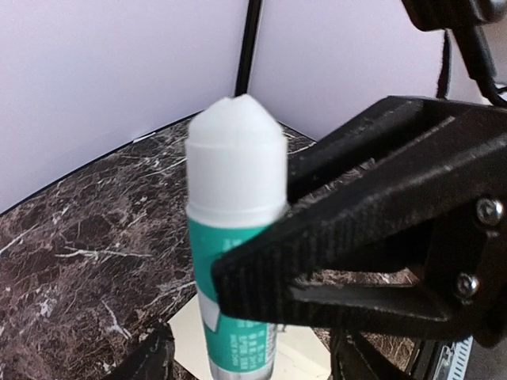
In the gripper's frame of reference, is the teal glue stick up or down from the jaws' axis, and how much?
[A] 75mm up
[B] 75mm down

A

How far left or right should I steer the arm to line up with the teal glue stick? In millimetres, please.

5mm left.

